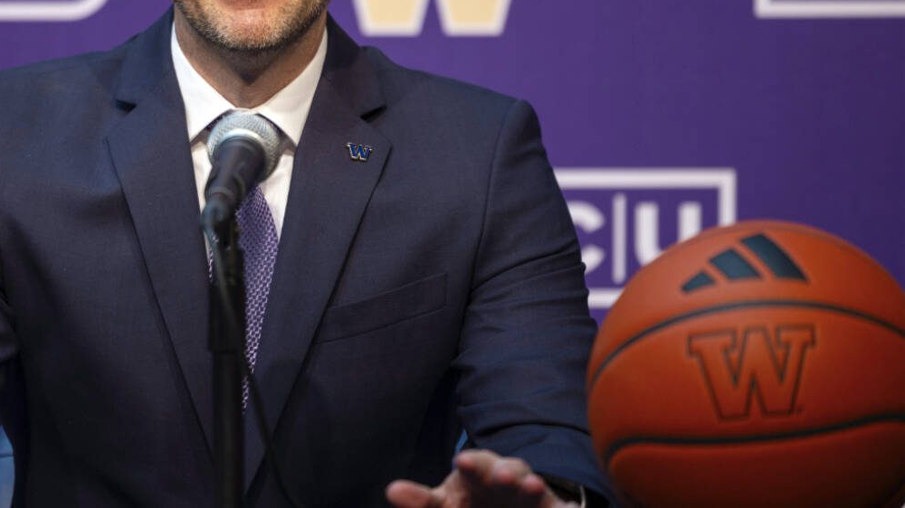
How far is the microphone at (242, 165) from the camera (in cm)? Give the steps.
Edge pixels: (224, 114), (216, 230)
True size parallel to the image plane ≈ 8.4 cm
Size in pixels = √((224 − 216)² + (230 − 114)²) = 116 px
Focal length ≈ 6550 px
Depth = focal length × true size ÷ size in pixels = 6550 × 8.4 ÷ 116 = 474.3 cm
